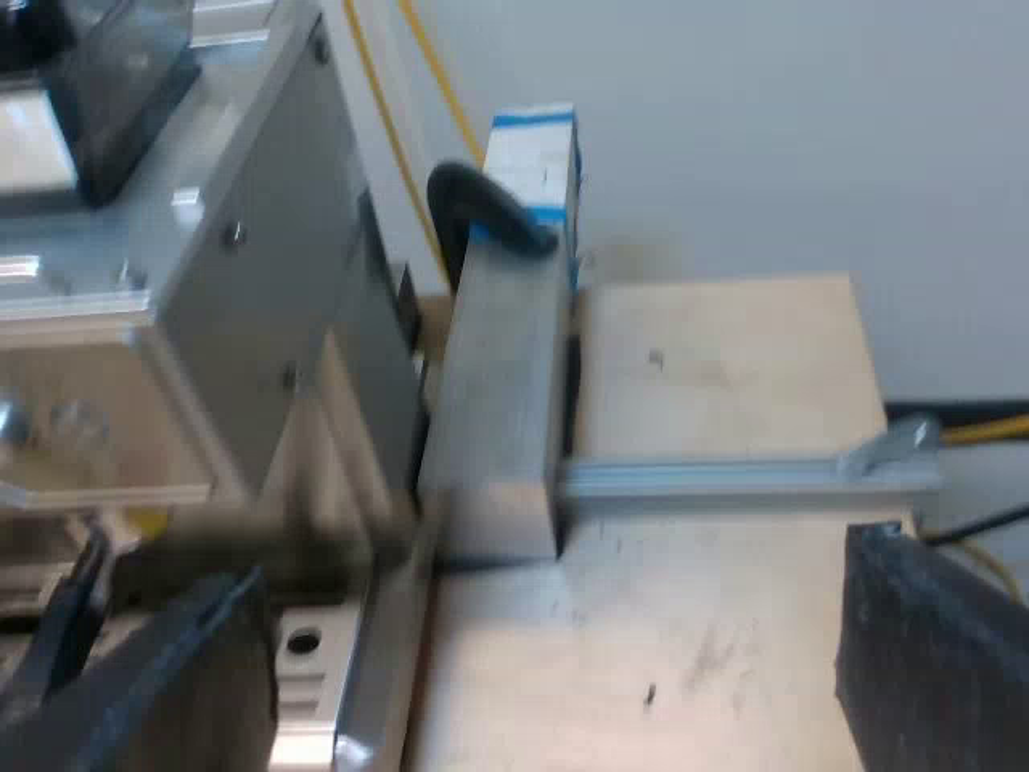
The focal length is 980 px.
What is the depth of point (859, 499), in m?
0.620
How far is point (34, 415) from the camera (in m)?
0.352
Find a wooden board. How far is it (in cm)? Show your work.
Location: (724, 372)
Opposite edges: (582, 369), (873, 366)
Apparent size = √((873 − 582)² + (369 − 366)²) = 291 px
True size ≈ 21.5 cm
Distance from the camera = focal length × true size / apparent size = 980 × 21.5 / 291 = 72.4 cm
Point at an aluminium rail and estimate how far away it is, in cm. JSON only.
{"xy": [740, 475], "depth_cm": 63.0}
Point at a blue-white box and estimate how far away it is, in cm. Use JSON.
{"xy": [531, 160], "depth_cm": 85.6}
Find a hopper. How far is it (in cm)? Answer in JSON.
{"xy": [97, 89], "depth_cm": 34.2}
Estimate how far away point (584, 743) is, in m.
0.535
